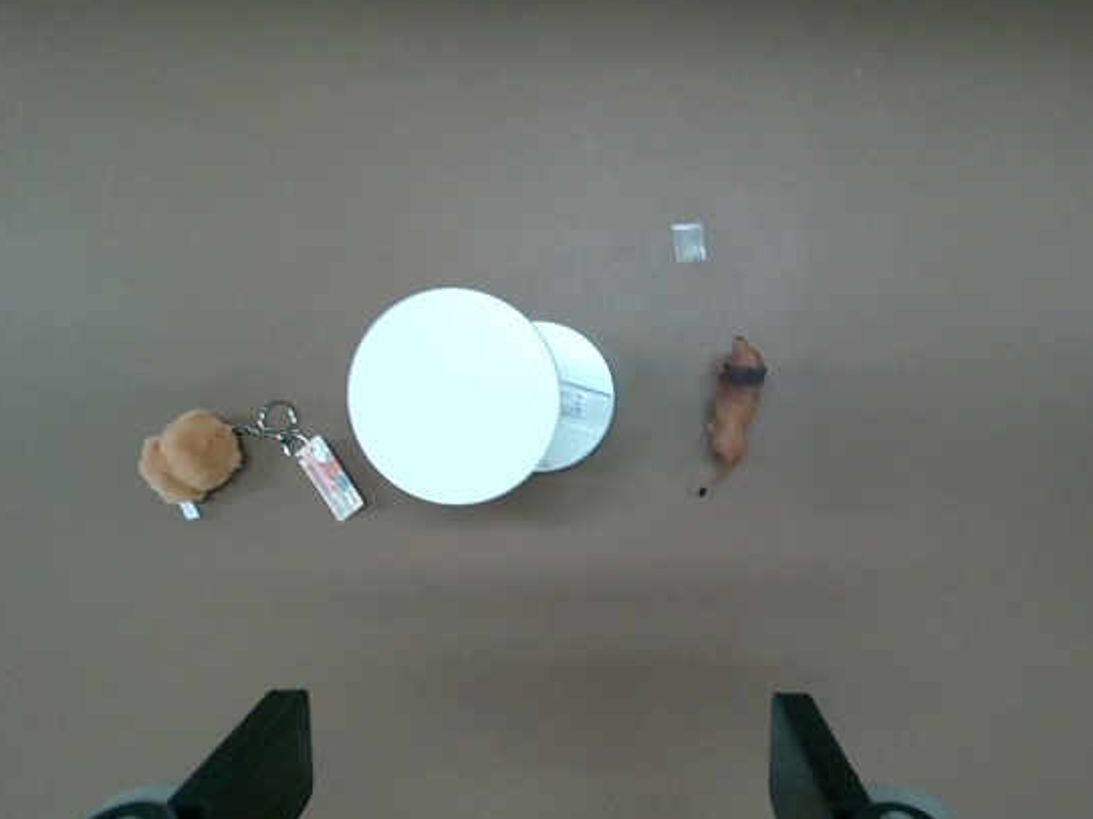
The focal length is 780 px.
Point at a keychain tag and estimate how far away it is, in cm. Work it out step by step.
Location: (327, 479)
Opposite edges: (305, 442), (354, 513)
Size in the image = sqrt((354 - 305)**2 + (513 - 442)**2) = 86 px
Physical size ~ 7.3 cm
Depth = focal length * physical size / size in the image = 780 * 7.3 / 86 = 66.2 cm
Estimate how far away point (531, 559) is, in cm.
65.6
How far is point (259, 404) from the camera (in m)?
0.659
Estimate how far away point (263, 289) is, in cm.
65.4
